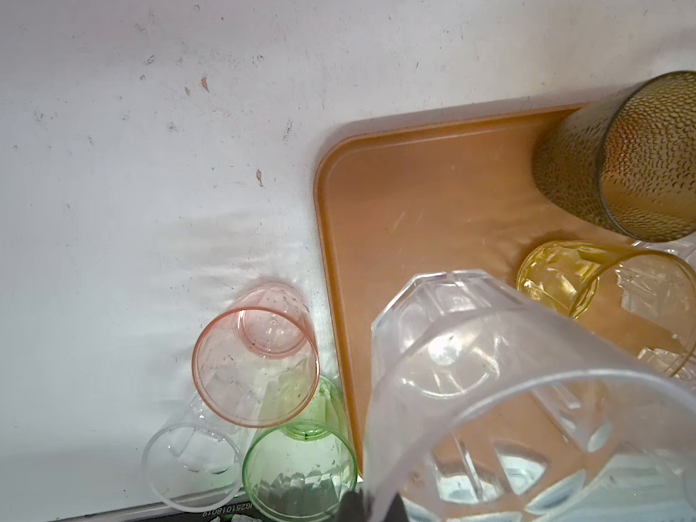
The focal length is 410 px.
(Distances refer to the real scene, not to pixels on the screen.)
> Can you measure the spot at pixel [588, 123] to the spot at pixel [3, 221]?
about 37.2 cm
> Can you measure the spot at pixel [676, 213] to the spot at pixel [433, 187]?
about 14.2 cm
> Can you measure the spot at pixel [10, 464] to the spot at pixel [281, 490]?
about 21.6 cm
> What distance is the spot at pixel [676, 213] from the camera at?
about 21.8 cm
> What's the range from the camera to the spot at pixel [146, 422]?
about 33.0 cm
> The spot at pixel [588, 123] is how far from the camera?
about 21.1 cm
